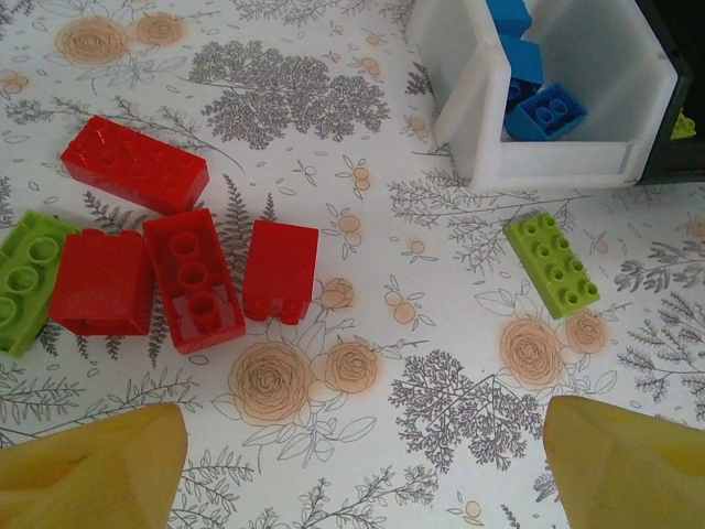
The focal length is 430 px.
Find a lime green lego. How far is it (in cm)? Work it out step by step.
Location: (562, 281)
Edges: (527, 220), (578, 309)
Apparent span = sqrt((578 - 527)^2 + (309 - 220)^2) = 103 px
Physical span: about 6.2 cm
Depth = focal length * physical span / apparent span = 430 * 6.2 / 103 = 25.9 cm
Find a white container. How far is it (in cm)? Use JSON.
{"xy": [600, 49], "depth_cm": 28.5}
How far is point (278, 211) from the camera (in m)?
0.248
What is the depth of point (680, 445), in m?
0.070
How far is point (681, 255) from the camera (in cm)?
30.1
